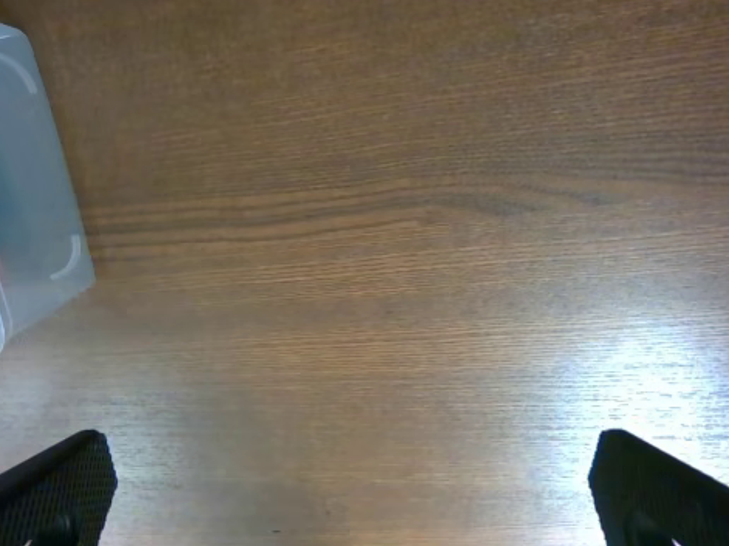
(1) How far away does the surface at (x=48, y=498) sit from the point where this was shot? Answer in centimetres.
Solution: Approximately 7.4 cm
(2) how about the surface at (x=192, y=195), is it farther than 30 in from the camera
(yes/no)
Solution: No
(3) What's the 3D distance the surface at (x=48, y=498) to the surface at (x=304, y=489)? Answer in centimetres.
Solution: Approximately 31.7 cm
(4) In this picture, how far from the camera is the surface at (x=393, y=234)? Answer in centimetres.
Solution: Approximately 30.3 cm
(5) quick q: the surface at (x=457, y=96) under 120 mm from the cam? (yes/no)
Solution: No
